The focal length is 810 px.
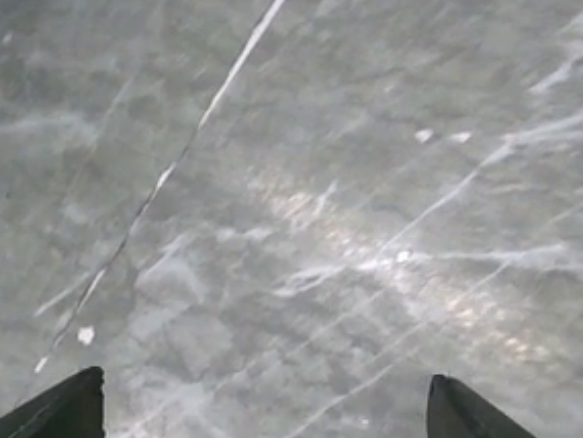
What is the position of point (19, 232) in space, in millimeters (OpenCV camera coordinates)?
(-94, 5, 280)

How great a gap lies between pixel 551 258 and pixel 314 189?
71 millimetres

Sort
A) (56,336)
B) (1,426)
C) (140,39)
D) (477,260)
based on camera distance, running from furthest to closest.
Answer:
(140,39)
(56,336)
(477,260)
(1,426)

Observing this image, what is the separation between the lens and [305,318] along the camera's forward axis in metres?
0.226

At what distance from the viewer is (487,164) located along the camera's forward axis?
0.722 feet

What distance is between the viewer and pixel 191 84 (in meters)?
0.271

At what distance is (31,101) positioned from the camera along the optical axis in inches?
11.74

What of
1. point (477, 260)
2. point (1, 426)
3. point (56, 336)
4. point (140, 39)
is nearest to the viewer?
point (1, 426)

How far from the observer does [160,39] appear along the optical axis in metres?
0.282

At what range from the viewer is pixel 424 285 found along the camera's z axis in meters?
0.216

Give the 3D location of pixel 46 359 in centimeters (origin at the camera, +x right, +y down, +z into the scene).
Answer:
(-8.0, 4.6, 25.8)

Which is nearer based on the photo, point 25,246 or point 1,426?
point 1,426

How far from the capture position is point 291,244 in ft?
0.774

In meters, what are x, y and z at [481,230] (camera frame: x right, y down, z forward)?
(0.050, 0.003, 0.215)

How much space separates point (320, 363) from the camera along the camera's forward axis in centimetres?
22.0

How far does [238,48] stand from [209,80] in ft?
0.046

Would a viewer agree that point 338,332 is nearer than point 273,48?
Yes

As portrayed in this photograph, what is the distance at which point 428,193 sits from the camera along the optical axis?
22.4 cm

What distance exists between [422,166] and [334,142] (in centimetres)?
2.9

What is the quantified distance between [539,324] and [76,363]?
0.142 meters

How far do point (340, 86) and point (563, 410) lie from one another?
114mm

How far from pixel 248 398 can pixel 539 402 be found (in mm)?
80

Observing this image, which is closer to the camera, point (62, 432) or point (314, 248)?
point (62, 432)
